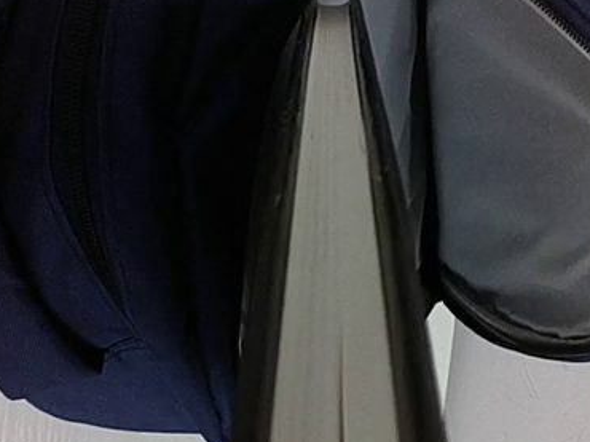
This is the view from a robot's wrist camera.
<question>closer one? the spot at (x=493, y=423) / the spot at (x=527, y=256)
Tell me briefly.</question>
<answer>The spot at (x=527, y=256), I think.</answer>
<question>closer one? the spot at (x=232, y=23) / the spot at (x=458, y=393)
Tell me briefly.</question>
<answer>The spot at (x=232, y=23), I think.</answer>
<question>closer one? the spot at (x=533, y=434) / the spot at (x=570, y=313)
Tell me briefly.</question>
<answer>The spot at (x=570, y=313), I think.</answer>
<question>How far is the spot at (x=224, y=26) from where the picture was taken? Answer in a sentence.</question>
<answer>I'd say 4.9 inches.</answer>
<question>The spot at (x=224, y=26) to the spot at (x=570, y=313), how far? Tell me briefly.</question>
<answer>7.2 inches</answer>
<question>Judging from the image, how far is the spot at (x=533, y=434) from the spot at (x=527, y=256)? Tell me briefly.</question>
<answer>Estimated: 27.0 inches.</answer>
